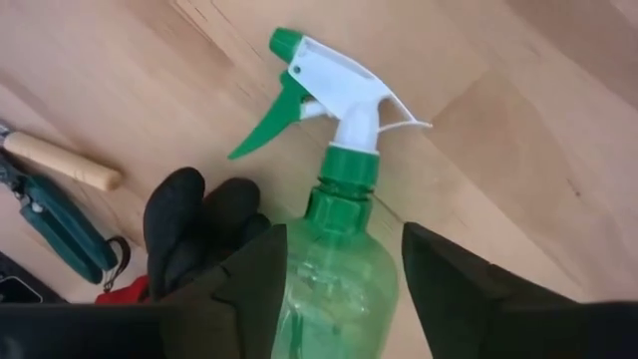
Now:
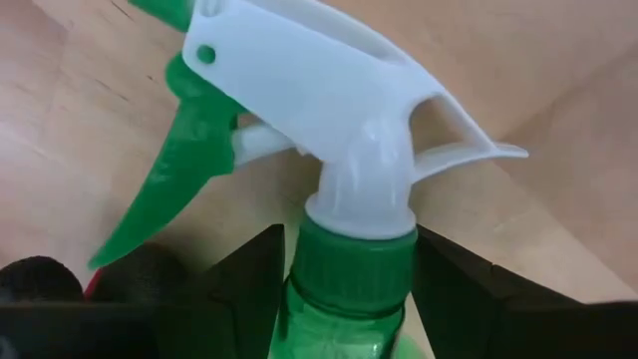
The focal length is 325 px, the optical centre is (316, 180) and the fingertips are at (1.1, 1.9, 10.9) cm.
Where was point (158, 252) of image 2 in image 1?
[247, 180]
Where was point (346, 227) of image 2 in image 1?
[345, 146]
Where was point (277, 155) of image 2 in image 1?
[319, 119]
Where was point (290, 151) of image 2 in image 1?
[325, 116]
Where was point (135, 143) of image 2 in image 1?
[244, 117]
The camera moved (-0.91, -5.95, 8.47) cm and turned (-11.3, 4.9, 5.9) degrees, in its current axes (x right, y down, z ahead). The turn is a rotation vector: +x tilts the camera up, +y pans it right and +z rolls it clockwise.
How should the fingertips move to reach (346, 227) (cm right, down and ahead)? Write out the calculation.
Same point in image 1: (345, 146)
Lens distortion: small
Without the rotation = (345, 146) rotated by (11.3, -4.9, -5.9) degrees = (311, 78)
Shift in y = 78 - 227 = -149 px
Pixels from centre = 78 - 180 = -102 px
Depth = (focal length * move down - pixels from centre * move ahead) / shift = (325 * (-5.95) - (-102) * 8.47) / (-149) = (-1933.75 - (-863.94)) / (-149) = -1069.81 / (-149) = 7.2 cm
Right of the camera = (x - centre x) * depth / focal length = (346 - 316) * 7.2 / 325 = 0.7 cm
Down from the camera = (y - centre y) * depth / focal length = (227 - 180) * 7.2 / 325 = 1.0 cm
Offset = (right, down, depth) - fingertips = (0.7, 1.0, 7.2) - (1.1, 1.9, 10.9) = (-0.4, -0.9, -3.7) cm
Between the fingers? no
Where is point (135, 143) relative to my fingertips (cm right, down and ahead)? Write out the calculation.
Same point in image 1: (244, 117)
Lens distortion: small
Without the rotation = (244, 117) rotated by (11.3, -4.9, -5.9) degrees = (199, 55)
Shift in y = 55 - 143 = -88 px
Pixels from centre = 55 - 180 = -125 px
Depth = (focal length * move down - pixels from centre * move ahead) / shift = (325 * (-5.95) - (-125) * 8.47) / (-88) = (-1933.75 - (-1058.75)) / (-88) = -875 / (-88) = 9.9 cm
Right of the camera = (x - centre x) * depth / focal length = (135 - 316) * 9.9 / 325 = -5.5 cm
Down from the camera = (y - centre y) * depth / focal length = (143 - 180) * 9.9 / 325 = -1.1 cm
Offset = (right, down, depth) - fingertips = (-5.5, -1.1, 9.9) - (1.1, 1.9, 10.9) = (-6.6, -3.0, -1.0) cm
Between the fingers? no
